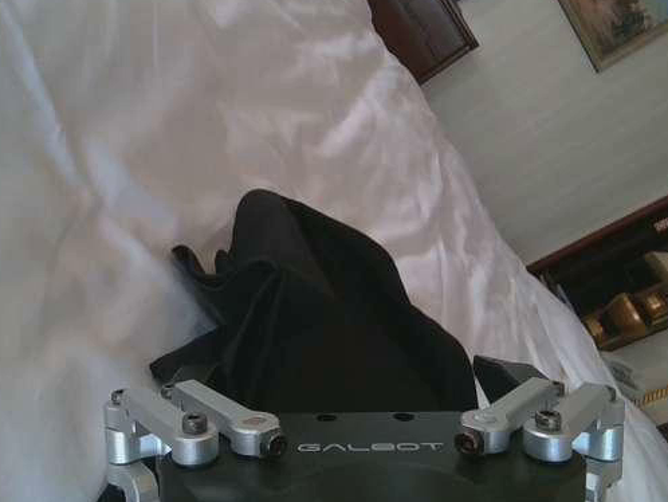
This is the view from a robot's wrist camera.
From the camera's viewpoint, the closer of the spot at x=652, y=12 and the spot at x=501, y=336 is the spot at x=501, y=336.
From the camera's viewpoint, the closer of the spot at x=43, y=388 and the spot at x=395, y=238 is the spot at x=43, y=388.
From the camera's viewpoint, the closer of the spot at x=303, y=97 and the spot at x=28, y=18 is the spot at x=28, y=18.
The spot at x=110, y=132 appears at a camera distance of 246 mm.
